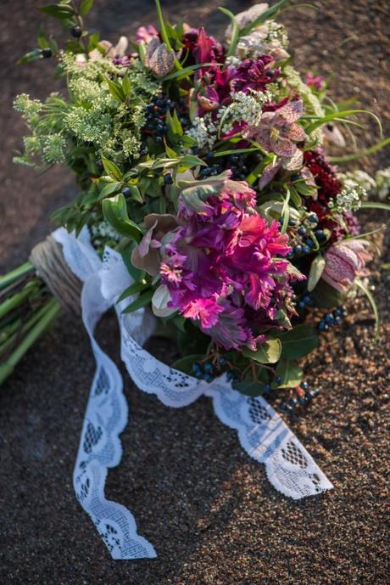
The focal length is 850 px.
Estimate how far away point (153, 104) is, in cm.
65.2
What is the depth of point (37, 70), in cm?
95.2
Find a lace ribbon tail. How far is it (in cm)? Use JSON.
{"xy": [268, 441], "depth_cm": 72.8}
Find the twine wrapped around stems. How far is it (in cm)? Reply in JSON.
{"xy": [57, 274], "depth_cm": 74.9}
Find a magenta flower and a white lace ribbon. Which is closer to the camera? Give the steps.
Magenta flower: pixel (222, 263), depth ≈ 58.5 cm
White lace ribbon: pixel (172, 394), depth ≈ 70.7 cm
Compare the depths: 58.5 < 70.7
Closer: magenta flower
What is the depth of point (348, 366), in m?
0.757
